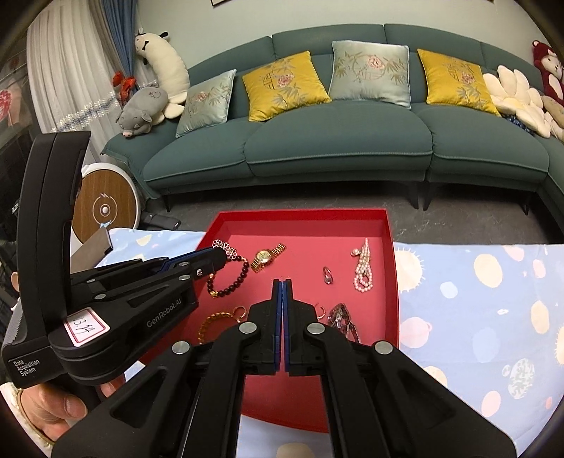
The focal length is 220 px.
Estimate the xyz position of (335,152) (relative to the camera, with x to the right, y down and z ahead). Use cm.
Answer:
(18.0, -25.7, 68.3)

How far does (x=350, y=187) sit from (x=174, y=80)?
5.036ft

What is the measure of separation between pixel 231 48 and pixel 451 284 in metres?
1.745

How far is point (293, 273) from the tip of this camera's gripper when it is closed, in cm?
14.2

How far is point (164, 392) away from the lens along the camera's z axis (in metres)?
0.042

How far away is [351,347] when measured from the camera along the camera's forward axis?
0.066 m

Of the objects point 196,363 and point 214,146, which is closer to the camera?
point 196,363

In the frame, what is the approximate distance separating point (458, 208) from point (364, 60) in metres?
0.829

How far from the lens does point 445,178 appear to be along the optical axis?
0.636 metres

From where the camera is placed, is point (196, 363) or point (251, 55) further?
point (251, 55)

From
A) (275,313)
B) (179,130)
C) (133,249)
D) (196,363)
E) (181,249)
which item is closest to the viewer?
(196,363)

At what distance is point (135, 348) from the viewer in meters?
0.064

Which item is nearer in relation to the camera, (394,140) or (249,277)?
(249,277)

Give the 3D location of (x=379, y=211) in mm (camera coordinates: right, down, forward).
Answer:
(119, -21, 247)

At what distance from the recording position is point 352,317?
207 millimetres

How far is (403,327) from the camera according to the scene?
0.590 ft

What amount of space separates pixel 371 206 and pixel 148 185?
1.203 meters

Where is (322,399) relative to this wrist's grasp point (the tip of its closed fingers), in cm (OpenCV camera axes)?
(3.5, 11.9, 2.1)

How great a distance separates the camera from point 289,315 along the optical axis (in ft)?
0.303

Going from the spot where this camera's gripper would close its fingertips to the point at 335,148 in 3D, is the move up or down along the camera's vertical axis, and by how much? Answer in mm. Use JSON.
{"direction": "up", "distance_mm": 303}

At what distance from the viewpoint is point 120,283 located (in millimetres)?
123

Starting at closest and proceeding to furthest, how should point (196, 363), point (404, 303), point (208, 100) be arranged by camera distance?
point (196, 363) < point (404, 303) < point (208, 100)

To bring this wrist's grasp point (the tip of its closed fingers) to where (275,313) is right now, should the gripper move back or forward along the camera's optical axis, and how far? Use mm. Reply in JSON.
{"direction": "back", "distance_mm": 36}

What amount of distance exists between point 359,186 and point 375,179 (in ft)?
0.928

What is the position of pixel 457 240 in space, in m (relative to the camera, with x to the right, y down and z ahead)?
(0.678, 0.045, 0.641)

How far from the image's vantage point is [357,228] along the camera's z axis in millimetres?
274

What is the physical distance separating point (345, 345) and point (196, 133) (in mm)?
1241
